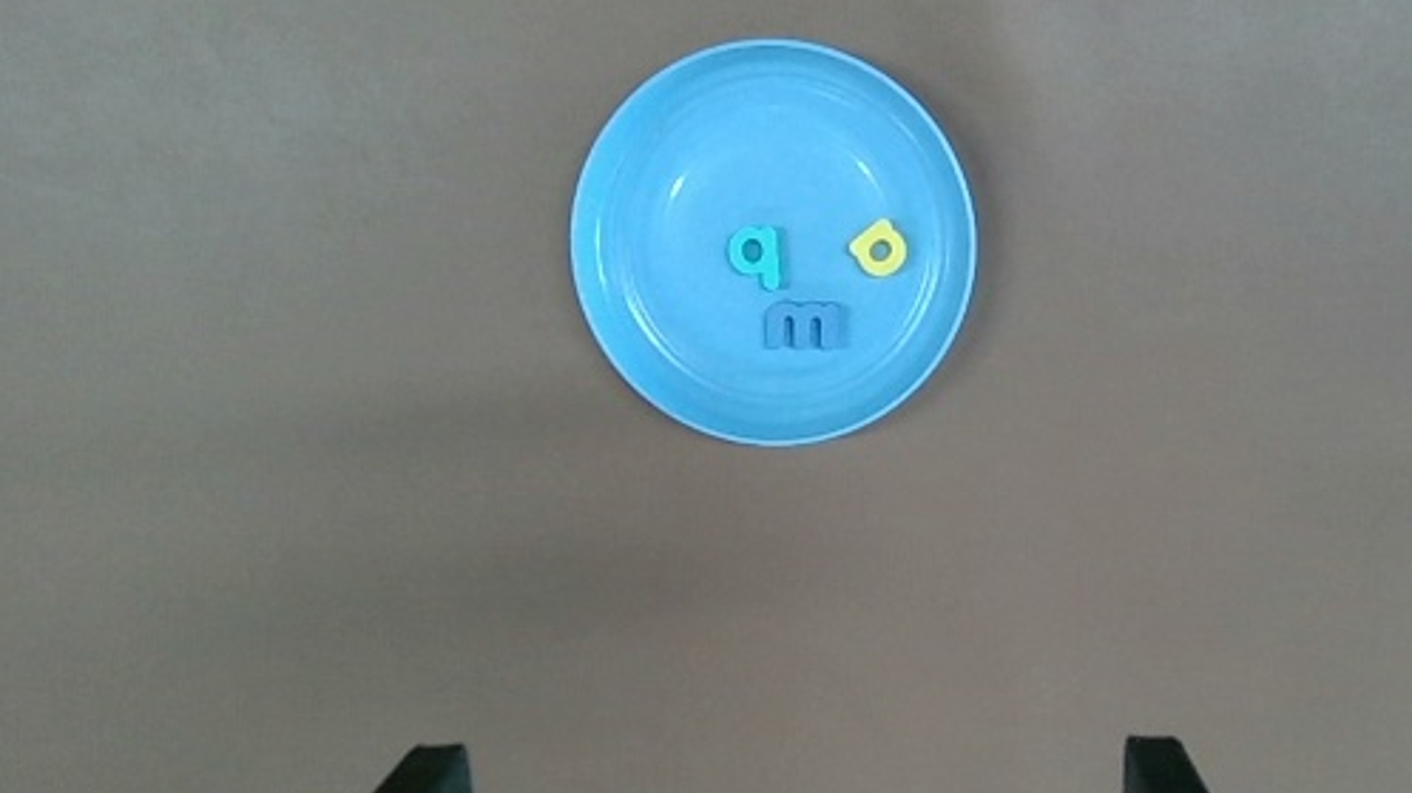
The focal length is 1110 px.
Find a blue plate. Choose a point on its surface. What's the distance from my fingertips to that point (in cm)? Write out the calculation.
Where the fingertips would meet: at (803, 761), depth: about 16.4 cm
Blue plate: at (771, 203), depth: about 55.3 cm
Ahead = object depth - fingertip depth = 55.3 - 16.4 = 38.9 cm
Right of the fingertips: about -4.0 cm
Down from the fingertips: about -13.3 cm
Straight-line distance = sqrt(ahead^2 + right^2 + down^2) = sqrt(38.9^2 + (-4.0)^2 + (-13.3)^2) = 41.3 cm
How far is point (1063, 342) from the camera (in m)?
0.565
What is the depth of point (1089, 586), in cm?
58.5
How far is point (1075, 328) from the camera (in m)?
0.563
